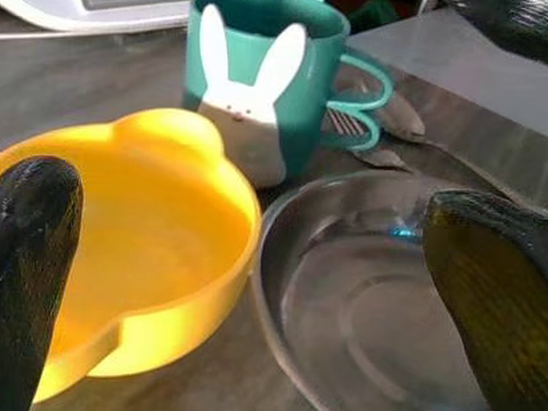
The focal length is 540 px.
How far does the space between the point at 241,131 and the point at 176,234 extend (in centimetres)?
6.2

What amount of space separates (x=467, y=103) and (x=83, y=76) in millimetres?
303

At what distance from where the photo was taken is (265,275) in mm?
216

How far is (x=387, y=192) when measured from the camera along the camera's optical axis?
0.273 metres

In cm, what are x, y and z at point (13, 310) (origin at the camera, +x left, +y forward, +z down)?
(3.4, 6.8, 1.4)

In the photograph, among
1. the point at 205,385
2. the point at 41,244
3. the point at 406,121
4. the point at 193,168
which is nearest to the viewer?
the point at 41,244

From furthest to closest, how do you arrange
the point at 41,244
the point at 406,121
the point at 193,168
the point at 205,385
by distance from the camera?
the point at 406,121, the point at 193,168, the point at 205,385, the point at 41,244

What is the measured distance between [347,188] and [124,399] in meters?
0.140

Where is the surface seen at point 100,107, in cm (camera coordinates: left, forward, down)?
(11.3, 33.8, -6.4)

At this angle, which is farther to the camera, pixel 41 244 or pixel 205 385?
pixel 205 385

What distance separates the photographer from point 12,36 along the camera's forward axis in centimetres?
38.0

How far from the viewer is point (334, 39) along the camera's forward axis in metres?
0.246

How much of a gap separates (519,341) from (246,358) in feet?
0.483

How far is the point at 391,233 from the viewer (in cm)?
27.2

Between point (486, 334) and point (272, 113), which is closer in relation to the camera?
point (486, 334)

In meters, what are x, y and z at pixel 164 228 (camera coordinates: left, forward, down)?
(0.049, 0.235, 0.010)

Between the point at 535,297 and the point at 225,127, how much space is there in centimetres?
20.2

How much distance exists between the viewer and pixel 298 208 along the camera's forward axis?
25.0 cm

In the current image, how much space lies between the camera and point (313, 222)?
10.08 inches

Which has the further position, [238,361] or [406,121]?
[406,121]

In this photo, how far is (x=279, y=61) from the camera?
23.8cm

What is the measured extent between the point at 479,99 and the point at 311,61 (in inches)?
10.50

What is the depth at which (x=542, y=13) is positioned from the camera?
14.8cm
